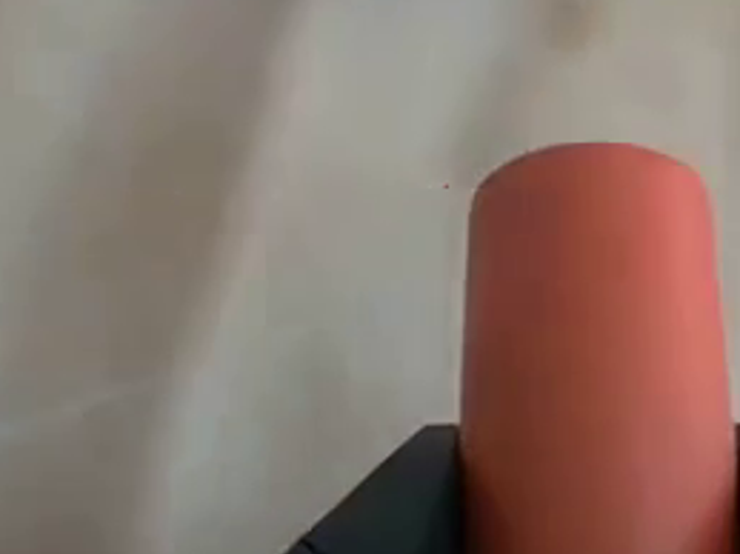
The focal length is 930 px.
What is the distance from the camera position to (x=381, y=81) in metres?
0.168

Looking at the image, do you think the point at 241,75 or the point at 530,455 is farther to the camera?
the point at 241,75

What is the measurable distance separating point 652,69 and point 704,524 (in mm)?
131

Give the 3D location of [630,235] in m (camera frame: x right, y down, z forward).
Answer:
(0.027, -0.004, 0.093)

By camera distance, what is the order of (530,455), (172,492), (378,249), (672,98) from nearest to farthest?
(530,455), (172,492), (378,249), (672,98)

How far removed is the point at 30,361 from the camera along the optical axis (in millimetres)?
136

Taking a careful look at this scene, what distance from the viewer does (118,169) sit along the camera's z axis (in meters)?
0.148

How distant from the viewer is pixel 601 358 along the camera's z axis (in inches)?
3.42

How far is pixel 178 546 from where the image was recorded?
0.440ft

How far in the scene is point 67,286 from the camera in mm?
141

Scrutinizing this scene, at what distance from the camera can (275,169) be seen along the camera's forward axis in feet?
0.513

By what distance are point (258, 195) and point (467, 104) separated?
0.147ft

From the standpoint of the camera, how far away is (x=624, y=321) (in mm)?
88

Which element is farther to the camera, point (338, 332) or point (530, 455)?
point (338, 332)

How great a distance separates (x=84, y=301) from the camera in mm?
141

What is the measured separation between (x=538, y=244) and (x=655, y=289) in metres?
0.013

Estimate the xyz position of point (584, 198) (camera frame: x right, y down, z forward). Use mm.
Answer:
(23, -8, 95)

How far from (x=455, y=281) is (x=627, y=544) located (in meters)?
0.085

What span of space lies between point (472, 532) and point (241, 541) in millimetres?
59

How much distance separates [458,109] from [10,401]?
89 millimetres

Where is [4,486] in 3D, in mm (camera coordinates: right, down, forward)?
(-48, 28, 130)

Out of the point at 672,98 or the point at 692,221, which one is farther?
the point at 672,98

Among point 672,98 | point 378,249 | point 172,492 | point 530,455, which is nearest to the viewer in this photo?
point 530,455
